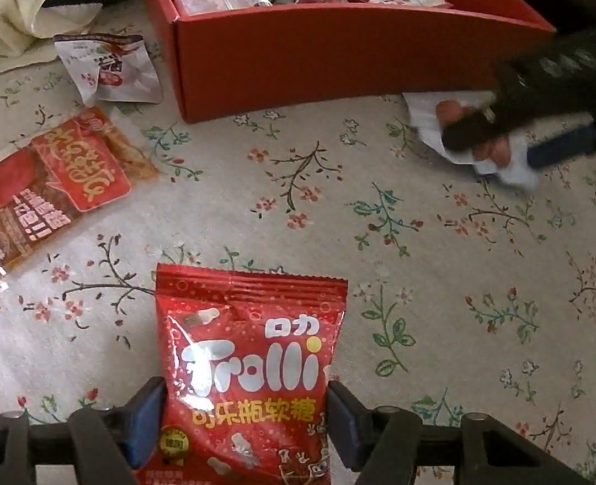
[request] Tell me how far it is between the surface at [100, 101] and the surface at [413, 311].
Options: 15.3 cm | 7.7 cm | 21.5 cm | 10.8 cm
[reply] 21.5 cm
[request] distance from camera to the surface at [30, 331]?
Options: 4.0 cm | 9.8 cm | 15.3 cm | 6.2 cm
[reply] 15.3 cm
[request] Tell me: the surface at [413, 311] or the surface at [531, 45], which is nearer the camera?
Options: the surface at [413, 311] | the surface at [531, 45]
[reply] the surface at [413, 311]
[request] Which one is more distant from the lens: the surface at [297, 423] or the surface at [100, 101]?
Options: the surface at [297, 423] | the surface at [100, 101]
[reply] the surface at [100, 101]
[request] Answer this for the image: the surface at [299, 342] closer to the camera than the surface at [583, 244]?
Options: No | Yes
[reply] Yes
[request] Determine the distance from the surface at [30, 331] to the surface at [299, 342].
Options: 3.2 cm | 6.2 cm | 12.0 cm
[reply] 12.0 cm
